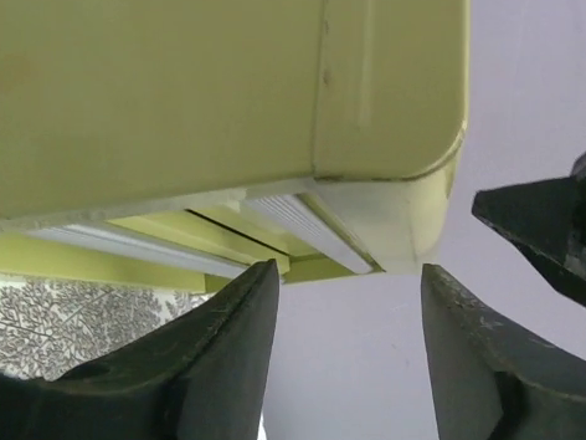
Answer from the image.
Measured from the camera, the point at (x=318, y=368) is fifty-five centimetres away.
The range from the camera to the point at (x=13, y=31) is fifteen centimetres.
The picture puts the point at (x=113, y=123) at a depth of fourteen centimetres.
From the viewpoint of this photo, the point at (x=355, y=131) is twelve centimetres away.
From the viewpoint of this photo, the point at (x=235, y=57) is thirteen centimetres away.
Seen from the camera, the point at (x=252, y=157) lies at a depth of twelve centimetres.
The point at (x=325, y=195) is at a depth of thirteen centimetres.
